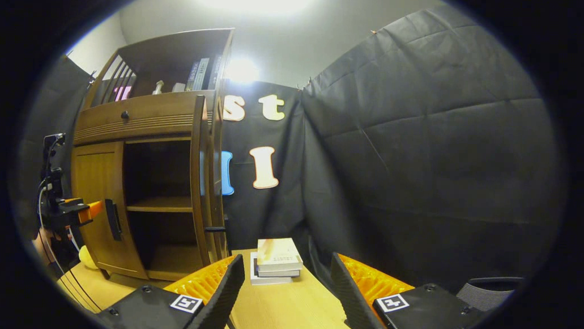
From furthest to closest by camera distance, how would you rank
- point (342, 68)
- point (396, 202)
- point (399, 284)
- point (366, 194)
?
point (342, 68), point (366, 194), point (396, 202), point (399, 284)

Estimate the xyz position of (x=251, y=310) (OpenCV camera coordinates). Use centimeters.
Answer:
(-12.9, 52.4, 39.1)

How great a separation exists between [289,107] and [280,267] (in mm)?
1293

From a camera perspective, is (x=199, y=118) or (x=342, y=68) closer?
(x=199, y=118)

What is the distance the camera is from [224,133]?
120.7 centimetres

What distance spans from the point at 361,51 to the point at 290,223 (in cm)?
130.1

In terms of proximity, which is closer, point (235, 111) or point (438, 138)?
point (438, 138)

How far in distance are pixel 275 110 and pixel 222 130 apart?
1.471 ft

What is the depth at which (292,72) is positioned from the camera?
1567 mm

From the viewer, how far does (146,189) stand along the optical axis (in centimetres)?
63.0

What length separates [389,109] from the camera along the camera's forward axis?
58.8 centimetres

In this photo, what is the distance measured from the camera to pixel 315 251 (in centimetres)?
105.7

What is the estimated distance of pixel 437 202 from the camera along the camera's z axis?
0.39m

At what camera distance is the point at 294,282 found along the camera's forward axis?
1.882ft

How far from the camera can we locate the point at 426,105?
0.43m

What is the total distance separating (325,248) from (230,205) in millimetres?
690

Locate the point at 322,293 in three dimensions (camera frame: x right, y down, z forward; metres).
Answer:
(0.113, 0.508, 0.481)

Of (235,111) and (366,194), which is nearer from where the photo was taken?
(366,194)

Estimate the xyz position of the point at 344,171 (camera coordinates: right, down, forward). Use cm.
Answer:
(25.7, 3.4, 87.2)

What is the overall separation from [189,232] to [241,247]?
48.8 cm

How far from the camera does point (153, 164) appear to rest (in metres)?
0.65

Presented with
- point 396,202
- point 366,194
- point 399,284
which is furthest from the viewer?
point 366,194

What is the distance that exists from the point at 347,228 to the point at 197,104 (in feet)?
2.94
